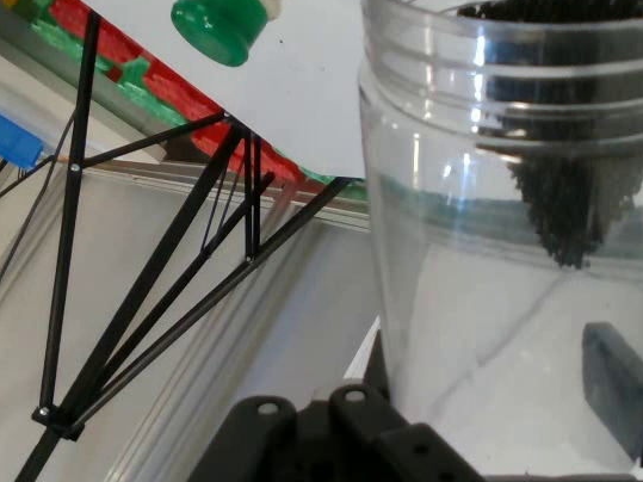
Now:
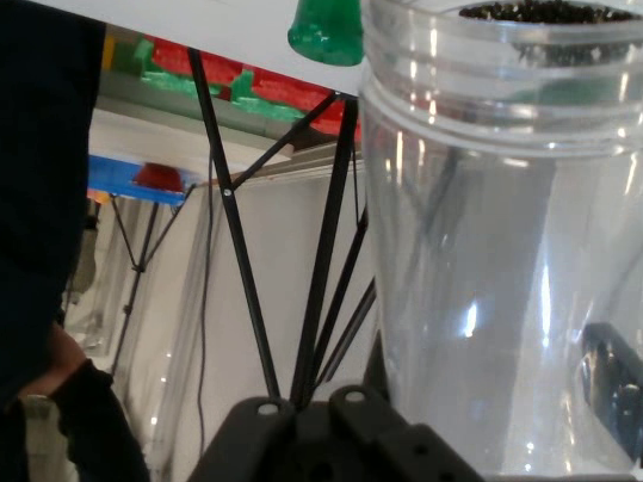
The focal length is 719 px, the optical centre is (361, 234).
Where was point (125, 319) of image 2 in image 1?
out of view
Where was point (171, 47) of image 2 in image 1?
[73, 3]
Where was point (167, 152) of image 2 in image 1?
[34, 110]
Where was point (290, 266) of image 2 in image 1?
[119, 272]
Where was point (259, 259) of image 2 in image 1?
[90, 254]
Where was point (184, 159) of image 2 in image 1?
[49, 125]
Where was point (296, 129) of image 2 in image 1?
[172, 133]
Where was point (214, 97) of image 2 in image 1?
[100, 71]
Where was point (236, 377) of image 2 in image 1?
[17, 368]
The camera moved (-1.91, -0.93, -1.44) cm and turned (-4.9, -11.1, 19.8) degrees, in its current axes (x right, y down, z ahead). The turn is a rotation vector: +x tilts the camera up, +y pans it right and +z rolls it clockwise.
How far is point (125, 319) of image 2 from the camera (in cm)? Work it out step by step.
Same point in image 1: out of view, so can't triangulate
Estimated depth ≈ 312.3 cm
